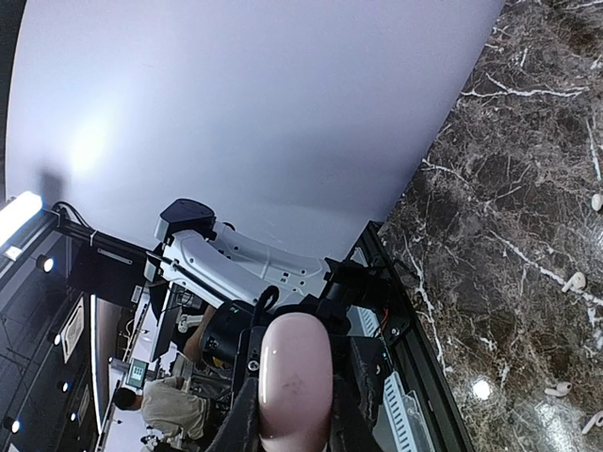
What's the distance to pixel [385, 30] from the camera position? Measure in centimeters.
52.2

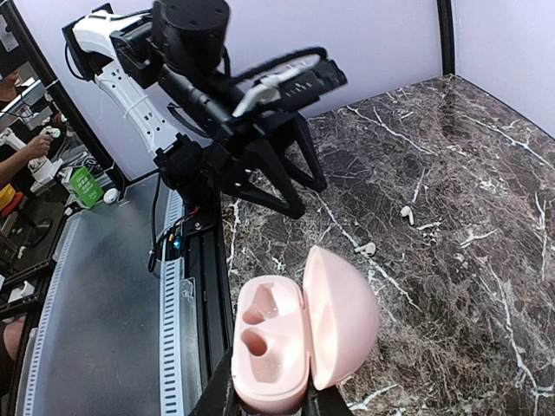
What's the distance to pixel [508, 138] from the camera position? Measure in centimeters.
45.7

